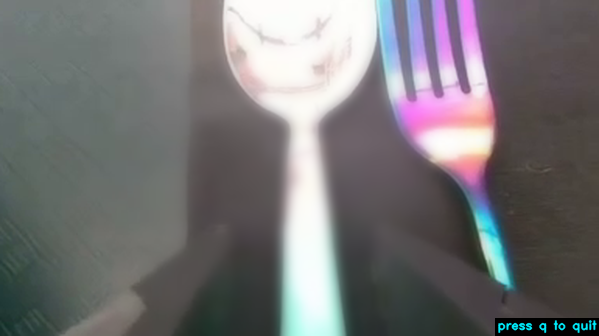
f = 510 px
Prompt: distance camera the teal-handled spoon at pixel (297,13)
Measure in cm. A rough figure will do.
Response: 13 cm

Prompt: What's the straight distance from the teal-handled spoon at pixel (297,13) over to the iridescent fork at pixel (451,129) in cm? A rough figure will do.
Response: 5 cm

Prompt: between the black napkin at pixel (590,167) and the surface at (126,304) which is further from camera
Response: the black napkin at pixel (590,167)

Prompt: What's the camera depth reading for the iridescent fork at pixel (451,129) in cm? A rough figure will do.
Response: 12 cm

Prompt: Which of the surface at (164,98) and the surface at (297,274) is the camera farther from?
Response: the surface at (164,98)

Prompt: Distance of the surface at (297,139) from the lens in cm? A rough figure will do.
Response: 13 cm

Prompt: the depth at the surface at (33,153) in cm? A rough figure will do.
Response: 13 cm

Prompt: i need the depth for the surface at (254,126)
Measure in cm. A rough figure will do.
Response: 13 cm

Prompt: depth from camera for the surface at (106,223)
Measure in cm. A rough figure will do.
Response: 12 cm

